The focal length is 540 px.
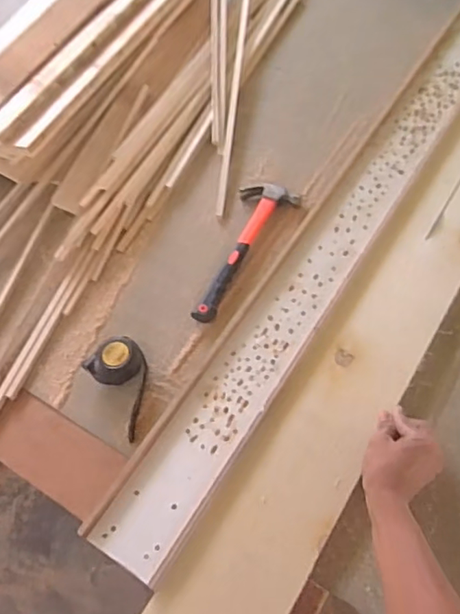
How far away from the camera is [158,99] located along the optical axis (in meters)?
0.960

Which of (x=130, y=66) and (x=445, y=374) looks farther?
(x=130, y=66)

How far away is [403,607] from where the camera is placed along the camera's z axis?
46.5cm

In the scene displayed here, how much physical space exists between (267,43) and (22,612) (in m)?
1.392

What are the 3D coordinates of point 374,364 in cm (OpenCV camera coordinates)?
(19.2, 7.6, 69.8)

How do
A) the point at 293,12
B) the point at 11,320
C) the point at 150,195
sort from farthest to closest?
the point at 293,12 > the point at 150,195 > the point at 11,320

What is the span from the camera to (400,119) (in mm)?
901

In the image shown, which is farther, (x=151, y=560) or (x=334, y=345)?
(x=334, y=345)

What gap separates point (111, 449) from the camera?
68.8cm

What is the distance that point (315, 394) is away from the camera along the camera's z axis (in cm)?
67.9

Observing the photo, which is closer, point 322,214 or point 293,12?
point 322,214

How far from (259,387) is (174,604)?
266 millimetres

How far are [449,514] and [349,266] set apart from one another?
1.156 ft

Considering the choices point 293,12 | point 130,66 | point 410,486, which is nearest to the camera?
point 410,486

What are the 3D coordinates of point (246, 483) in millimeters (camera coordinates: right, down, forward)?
(20, 211, 633)

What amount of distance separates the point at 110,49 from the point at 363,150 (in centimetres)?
48.4

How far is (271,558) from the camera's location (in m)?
0.595

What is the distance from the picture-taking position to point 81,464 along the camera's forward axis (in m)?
0.686

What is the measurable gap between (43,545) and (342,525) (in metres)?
1.039

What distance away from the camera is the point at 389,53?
0.981 meters

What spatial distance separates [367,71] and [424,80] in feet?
0.337

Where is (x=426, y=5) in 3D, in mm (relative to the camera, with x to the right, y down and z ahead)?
(381, -582, 1037)

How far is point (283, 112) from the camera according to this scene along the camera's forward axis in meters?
0.967
